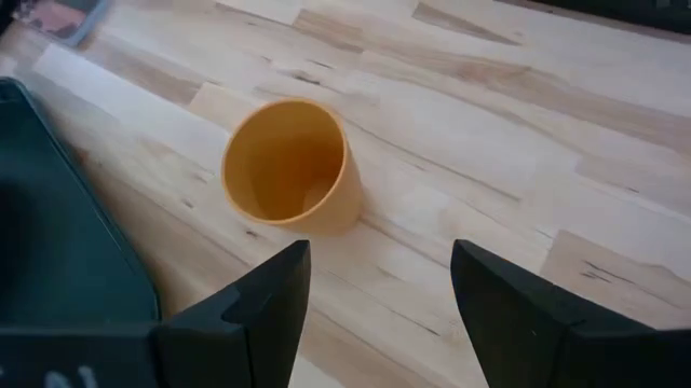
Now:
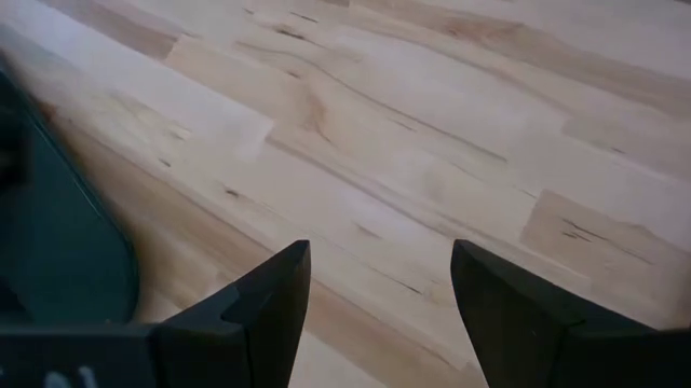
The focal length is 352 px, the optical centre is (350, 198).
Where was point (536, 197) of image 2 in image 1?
[551, 237]
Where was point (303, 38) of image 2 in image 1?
[320, 83]
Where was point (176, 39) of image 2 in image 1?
[200, 86]
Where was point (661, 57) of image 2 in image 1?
[669, 98]
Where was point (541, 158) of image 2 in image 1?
[555, 198]
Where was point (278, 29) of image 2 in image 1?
[295, 75]
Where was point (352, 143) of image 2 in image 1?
[368, 185]
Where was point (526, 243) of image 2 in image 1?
hidden
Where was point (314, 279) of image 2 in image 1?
[329, 317]
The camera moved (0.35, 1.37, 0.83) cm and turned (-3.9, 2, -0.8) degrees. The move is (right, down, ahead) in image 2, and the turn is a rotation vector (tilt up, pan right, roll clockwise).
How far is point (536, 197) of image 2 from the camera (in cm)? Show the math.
In image 1: (551, 237)
Lens distortion: small
Without the rotation = (551, 237) rotated by (3.9, -2, 0.8) degrees = (534, 215)
Shift in y = 215 - 197 = 18 px
Pixels from centre = 215 - 198 = 17 px
Depth = (focal length * move down - pixels from centre * move ahead) / shift = (352 * 1.37 - 17 * 0.83) / 18 = (482.24 - 14.11) / 18 = 468.13 / 18 = 26.0 cm
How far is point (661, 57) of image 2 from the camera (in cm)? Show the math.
In image 1: (669, 98)
Lens distortion: small
Without the rotation = (669, 98) rotated by (3.9, -2, 0.8) degrees = (655, 79)
Shift in y = 79 - 57 = 22 px
Pixels from centre = 79 - 198 = -119 px
Depth = (focal length * move down - pixels from centre * move ahead) / shift = (352 * 1.37 - (-119) * 0.83) / 22 = (482.24 - (-98.77)) / 22 = 581.01 / 22 = 26.4 cm
